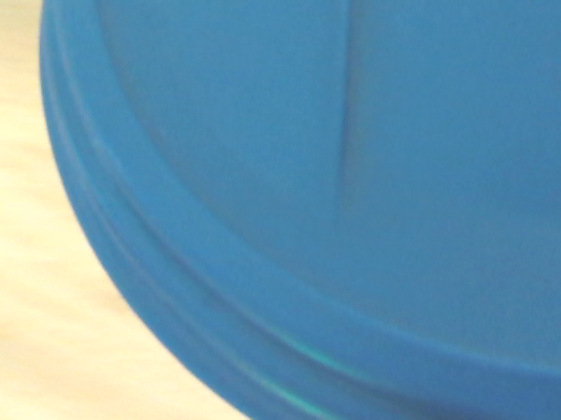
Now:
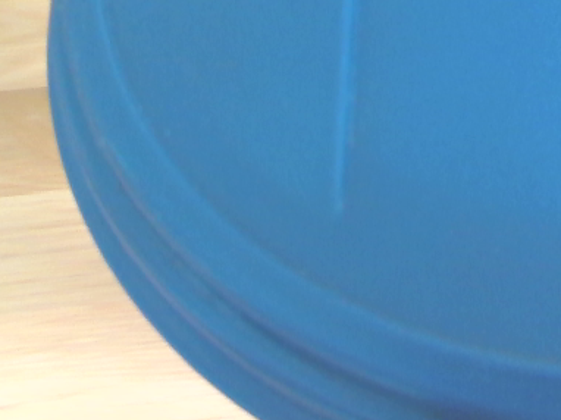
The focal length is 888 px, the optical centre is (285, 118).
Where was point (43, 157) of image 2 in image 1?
out of view
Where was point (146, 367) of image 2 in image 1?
[36, 101]
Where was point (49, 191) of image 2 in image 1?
out of view
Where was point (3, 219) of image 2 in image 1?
out of view
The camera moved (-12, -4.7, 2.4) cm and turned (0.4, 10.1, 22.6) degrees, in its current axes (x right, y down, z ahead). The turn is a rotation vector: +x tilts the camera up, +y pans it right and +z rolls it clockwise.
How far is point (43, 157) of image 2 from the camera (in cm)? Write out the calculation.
Same point in image 1: out of view, so can't triangulate
Estimated depth ≈ 39.5 cm
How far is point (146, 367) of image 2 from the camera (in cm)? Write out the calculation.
Same point in image 1: (36, 101)
Lens distortion: small
With the camera's turn undone = (36, 101) rotated by (-0.4, -10.1, -22.6) degrees = (-124, 242)
Parallax in x = -124 - 146 = -270 px
Pixels from centre = -124 - 285 = -409 px
Depth = (focal length · move right - pixels from centre · move ahead) / parallax = (888 · (-12) - (-409) · 2.4) / (-270) = (-10656 - (-981.6)) / (-270) = -9674.4 / (-270) = 35.8 cm
